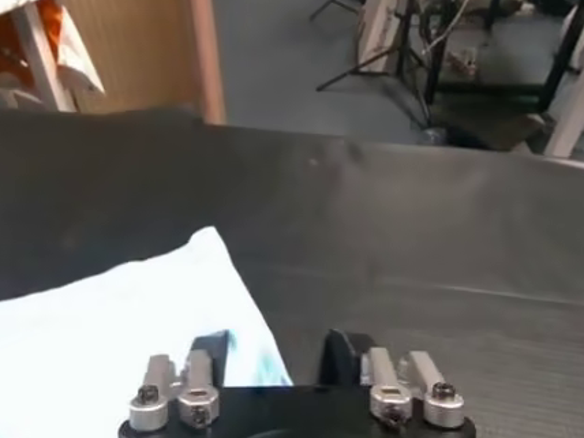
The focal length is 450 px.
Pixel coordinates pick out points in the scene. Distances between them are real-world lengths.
How far is the spot at pixel column 274, row 27 to the spot at pixel column 243, row 336?
=> 2.92 meters.
camera to the spot at pixel column 243, row 336 distance pls
=> 0.24 meters.
I'm trying to figure out if the spot at pixel column 274, row 27 or the spot at pixel column 382, row 11 is closer to the camera. Which?
=> The spot at pixel column 382, row 11.
When you look at this picture and think about how far things are from the camera, which would you say is nearer, the spot at pixel column 37, row 195 or the spot at pixel column 78, row 10?
=> The spot at pixel column 37, row 195.
Calculate the distance from the spot at pixel column 382, row 11 to the spot at pixel column 37, row 195.
=> 2.14 meters.
